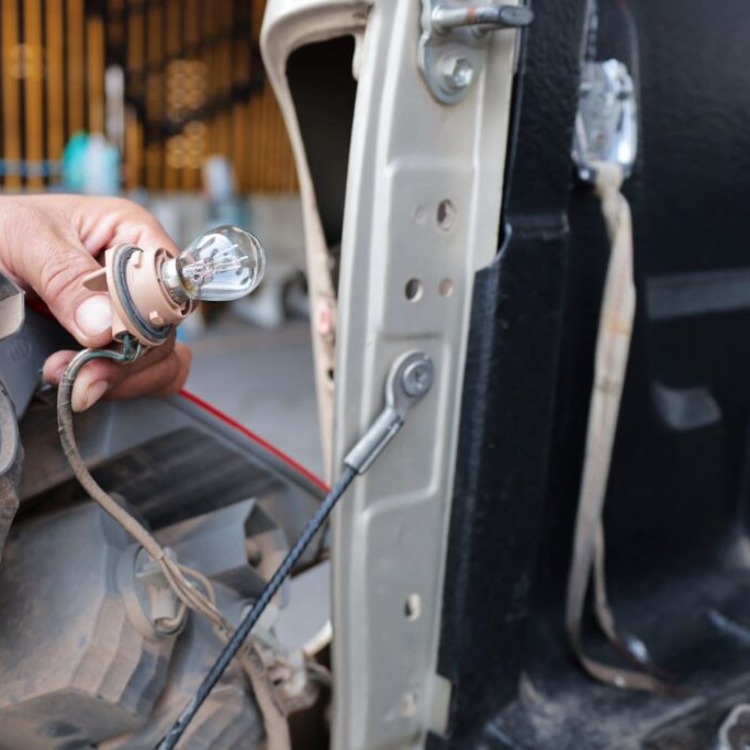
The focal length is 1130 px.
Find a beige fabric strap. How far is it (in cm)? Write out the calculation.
Pixel: (605, 438)
Edges: (596, 676), (614, 165)
Span in the image = sqrt((614 - 596)**2 + (676 - 165)**2) = 511 px
Actual span ~ 22.8 cm
Distance = focal length * actual span / span in the image = 1130 * 22.8 / 511 = 50.4 cm
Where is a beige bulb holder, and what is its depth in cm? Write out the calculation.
Pixel: (138, 293)
Edges: (109, 248), (166, 339)
Span in the image = sqrt((166 - 109)**2 + (339 - 248)**2) = 107 px
Actual span ~ 3.5 cm
Distance = focal length * actual span / span in the image = 1130 * 3.5 / 107 = 37.0 cm
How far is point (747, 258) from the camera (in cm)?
60.1
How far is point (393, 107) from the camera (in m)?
0.420
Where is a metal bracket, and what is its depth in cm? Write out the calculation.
Pixel: (605, 120)
Edges: (593, 180), (608, 59)
Span in the image = sqrt((608 - 593)**2 + (180 - 59)**2) = 122 px
Actual span ~ 5.3 cm
Distance = focal length * actual span / span in the image = 1130 * 5.3 / 122 = 49.1 cm
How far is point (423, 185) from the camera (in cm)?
43.5
